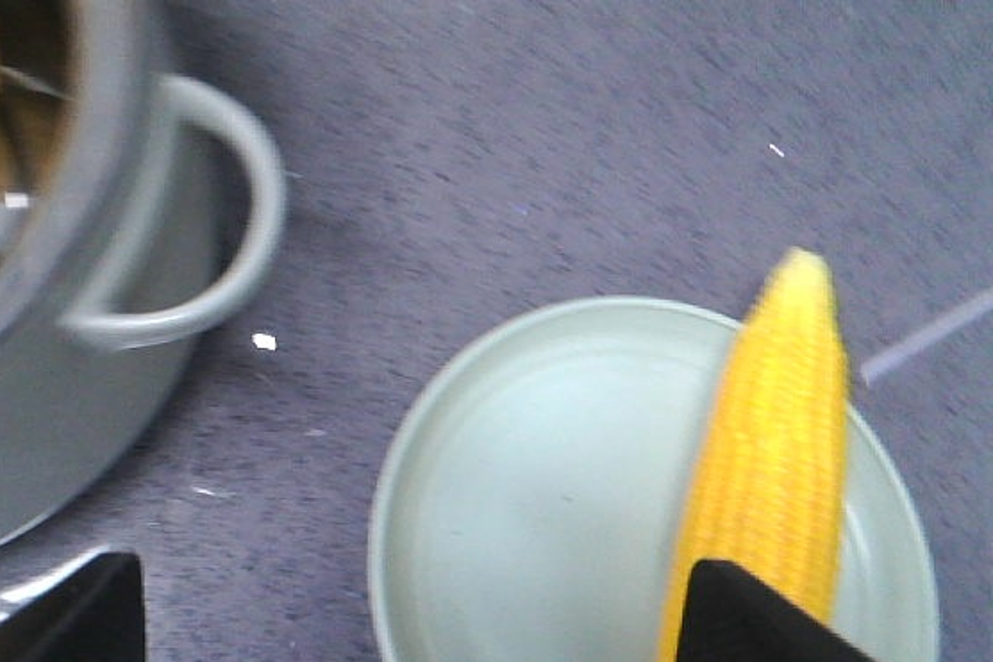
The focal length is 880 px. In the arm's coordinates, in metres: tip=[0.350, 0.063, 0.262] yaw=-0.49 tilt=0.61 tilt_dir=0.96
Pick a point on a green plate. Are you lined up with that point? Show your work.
Green plate: at (531, 498)
Spot straight below the gripper: (363, 613)
Offset right in the image ≈ 0.061 m
Offset up in the image ≈ 0.041 m
Image right, in the arm's axes = (cos(yaw), sin(yaw)) = (cos(-0.49), sin(-0.49)) = (0.882, -0.471)
Image up, in the arm's axes = (-sin(yaw), cos(yaw)) = (0.471, 0.882)
Move = offset right × image right + offset up × image up = 0.061 × (0.882, -0.471) + 0.041 × (0.471, 0.882) = (0.073, 0.007) m
Target = tip + move = (0.350, 0.063) + (0.073, 0.007) = (0.423, 0.070) m
Length of the move = √(0.073² + 0.007²) = 0.073 m
Lined up (within 0.02 m)? 0.073 ≥ 0.02, so no
